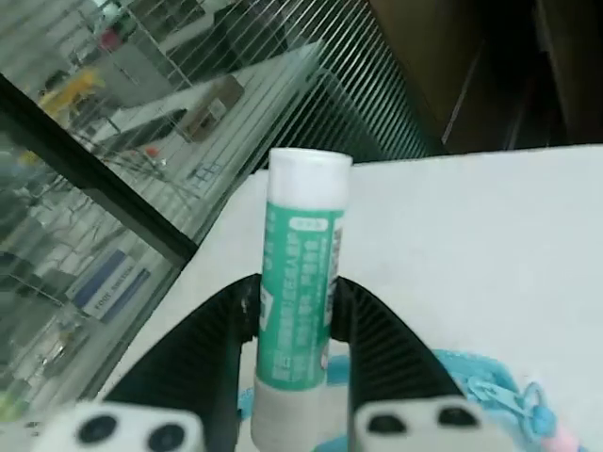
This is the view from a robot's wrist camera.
1. So if the green label at (302, 239) were to go to where the glue stick at (308, 181) is, what's that move in the camera's left/right, up/down and forward/back? In mm, please.
2 millimeters to the right; 16 millimeters up; 3 millimeters back
2. Based on the image, is the green label more than 10 millimeters across? True or false?
True
